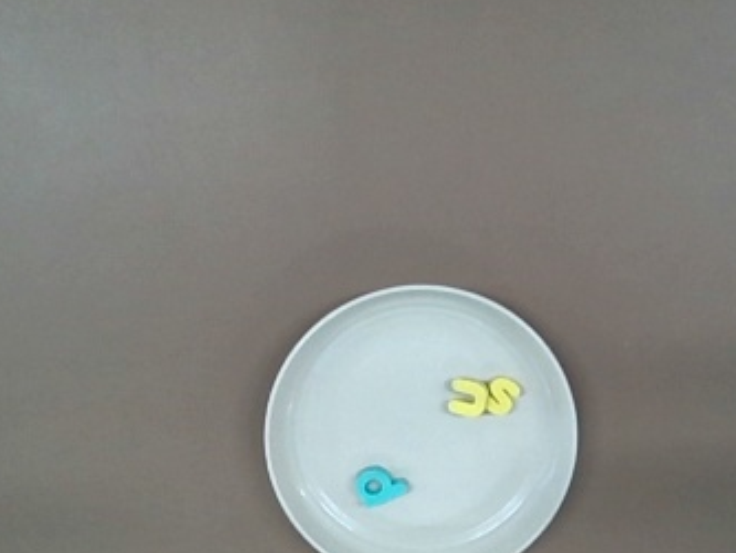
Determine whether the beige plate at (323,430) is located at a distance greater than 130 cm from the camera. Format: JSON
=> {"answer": false}
